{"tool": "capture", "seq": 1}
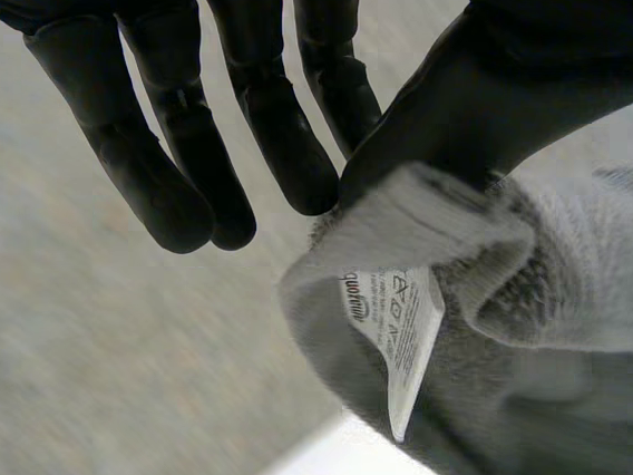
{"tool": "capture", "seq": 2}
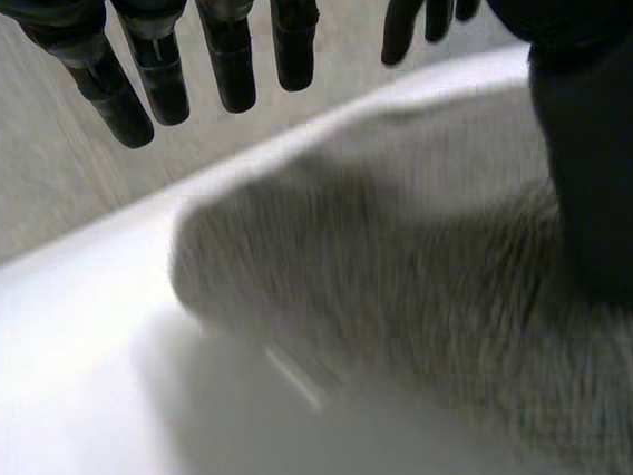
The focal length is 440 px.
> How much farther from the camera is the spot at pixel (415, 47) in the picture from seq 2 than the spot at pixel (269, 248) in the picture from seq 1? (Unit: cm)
23.7
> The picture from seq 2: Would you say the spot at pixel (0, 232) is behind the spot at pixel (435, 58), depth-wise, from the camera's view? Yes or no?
No
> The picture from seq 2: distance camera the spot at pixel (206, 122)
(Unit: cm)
66.3
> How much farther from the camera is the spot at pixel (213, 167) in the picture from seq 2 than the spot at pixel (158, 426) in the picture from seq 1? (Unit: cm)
9.9
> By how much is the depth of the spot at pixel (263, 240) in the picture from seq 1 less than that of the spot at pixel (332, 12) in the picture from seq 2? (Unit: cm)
13.3
